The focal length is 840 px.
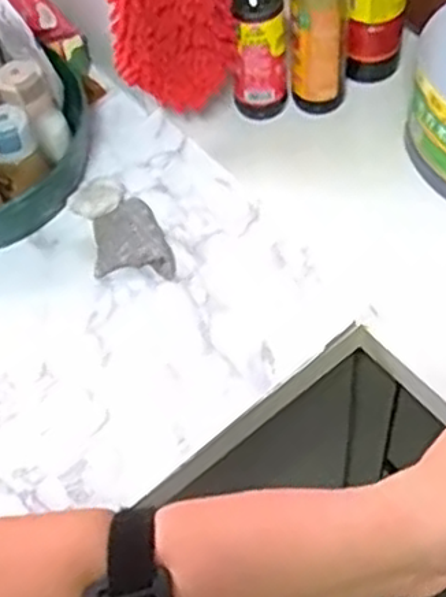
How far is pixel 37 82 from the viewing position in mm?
851

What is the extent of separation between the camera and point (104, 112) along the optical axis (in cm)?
99.6

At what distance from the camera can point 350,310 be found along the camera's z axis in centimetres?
82.2

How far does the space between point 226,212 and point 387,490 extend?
565mm

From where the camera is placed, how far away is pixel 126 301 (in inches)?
33.69

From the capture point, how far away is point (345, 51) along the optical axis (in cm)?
92.2

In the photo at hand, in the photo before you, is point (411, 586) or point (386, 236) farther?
point (386, 236)

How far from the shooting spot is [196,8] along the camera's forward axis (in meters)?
0.812

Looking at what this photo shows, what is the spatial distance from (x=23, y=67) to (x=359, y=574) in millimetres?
648

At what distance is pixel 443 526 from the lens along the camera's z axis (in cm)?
34.1

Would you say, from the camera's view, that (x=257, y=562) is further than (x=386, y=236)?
No

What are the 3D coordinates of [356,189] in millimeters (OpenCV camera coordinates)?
(146, -119, 910)

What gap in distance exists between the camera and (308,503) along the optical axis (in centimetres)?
35.9

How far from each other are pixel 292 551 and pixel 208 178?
2.046ft

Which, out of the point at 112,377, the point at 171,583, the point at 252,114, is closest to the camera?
the point at 171,583

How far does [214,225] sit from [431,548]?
0.583 metres

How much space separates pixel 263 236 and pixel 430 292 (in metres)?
0.180

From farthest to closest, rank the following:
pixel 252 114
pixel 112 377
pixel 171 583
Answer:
1. pixel 252 114
2. pixel 112 377
3. pixel 171 583

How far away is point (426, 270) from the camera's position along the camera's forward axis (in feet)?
2.785

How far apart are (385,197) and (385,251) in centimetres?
7.4

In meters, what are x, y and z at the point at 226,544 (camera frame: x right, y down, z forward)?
(0.002, 0.101, 0.350)

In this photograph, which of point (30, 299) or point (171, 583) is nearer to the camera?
point (171, 583)

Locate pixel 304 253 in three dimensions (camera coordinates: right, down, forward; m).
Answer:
(0.084, -0.046, 0.863)
